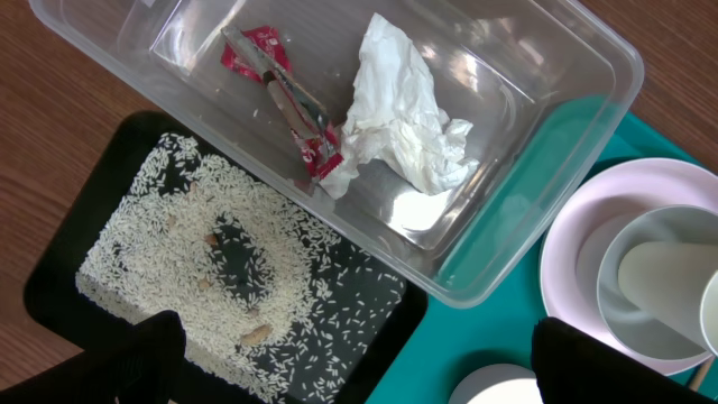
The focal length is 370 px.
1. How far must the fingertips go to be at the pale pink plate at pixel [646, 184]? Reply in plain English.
From the end effector fingertips to the pale pink plate at pixel [646, 184] it is 331 millimeters.
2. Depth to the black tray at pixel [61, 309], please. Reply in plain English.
Measured from the camera, the black tray at pixel [61, 309] is 312 millimeters away.
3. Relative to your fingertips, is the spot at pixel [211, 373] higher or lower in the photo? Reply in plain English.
In the photo, the spot at pixel [211, 373] appears lower than the fingertips.
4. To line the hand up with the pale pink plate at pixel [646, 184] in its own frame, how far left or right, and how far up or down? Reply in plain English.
To line the gripper up with the pale pink plate at pixel [646, 184] in its own frame, it should move 246 millimeters right and 50 millimeters down.
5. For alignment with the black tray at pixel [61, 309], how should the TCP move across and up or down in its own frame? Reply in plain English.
To line the gripper up with the black tray at pixel [61, 309] in its own frame, it should move 259 millimeters left and 148 millimeters down.
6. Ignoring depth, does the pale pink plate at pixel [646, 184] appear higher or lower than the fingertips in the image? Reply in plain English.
In the image, the pale pink plate at pixel [646, 184] appears higher than the fingertips.
